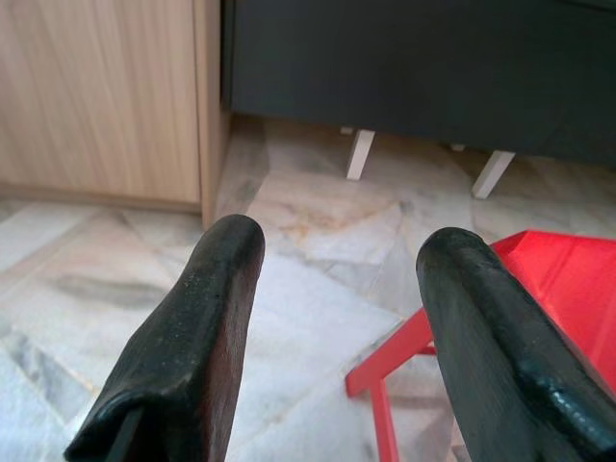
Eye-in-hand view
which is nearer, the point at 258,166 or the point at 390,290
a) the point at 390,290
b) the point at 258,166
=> a
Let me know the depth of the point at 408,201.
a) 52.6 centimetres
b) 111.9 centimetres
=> b
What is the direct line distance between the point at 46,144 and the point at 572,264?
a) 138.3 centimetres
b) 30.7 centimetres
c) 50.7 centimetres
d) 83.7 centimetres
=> d
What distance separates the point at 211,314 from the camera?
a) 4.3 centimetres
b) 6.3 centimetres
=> b
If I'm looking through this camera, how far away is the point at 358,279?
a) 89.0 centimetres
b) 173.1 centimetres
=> a
